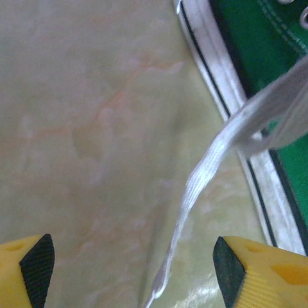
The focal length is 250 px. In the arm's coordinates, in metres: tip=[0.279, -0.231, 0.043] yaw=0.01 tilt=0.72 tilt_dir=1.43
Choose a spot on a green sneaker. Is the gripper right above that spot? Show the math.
Green sneaker: at (304, 167)
Where the gripper would land: (127, 226)
Error right in the image ≈ 0.070 m
Error up in the image ≈ 0.026 m
Image right, in the arm's axes = (cos(yaw), sin(yaw)) = (cos(0.01), sin(0.01)) = (1.000, 0.010)
Image up, in the arm's axes = (-sin(yaw), cos(yaw)) = (-0.010, 1.000)
Move = error right × image right + error up × image up = 0.070 × (1.000, 0.010) + 0.026 × (-0.010, 1.000) = (0.070, 0.027) m
New position = tip + move = (0.279, -0.231) + (0.070, 0.027) = (0.349, -0.204) m
Distance to move = √(0.070² + 0.027²) = 0.075 m
Lined up (within 0.02 m)? 0.075 ≥ 0.02, so no
